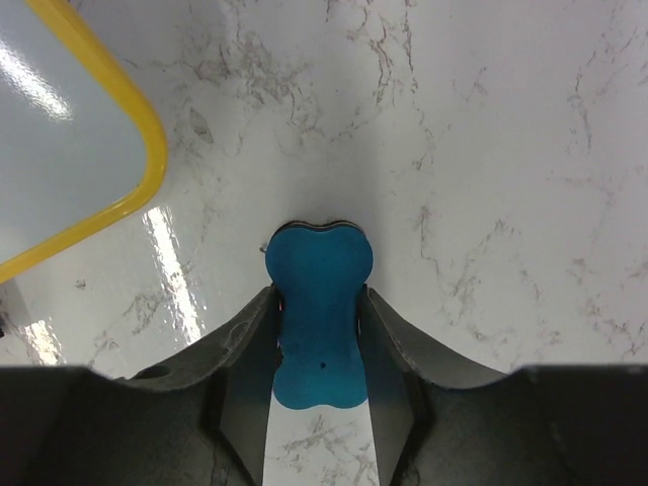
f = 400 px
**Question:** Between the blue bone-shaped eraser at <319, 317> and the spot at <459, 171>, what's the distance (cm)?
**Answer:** 7.8 cm

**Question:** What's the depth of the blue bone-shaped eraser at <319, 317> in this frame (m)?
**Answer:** 0.146 m

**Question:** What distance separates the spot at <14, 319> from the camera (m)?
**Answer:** 0.163 m

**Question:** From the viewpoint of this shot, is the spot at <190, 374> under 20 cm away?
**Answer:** yes

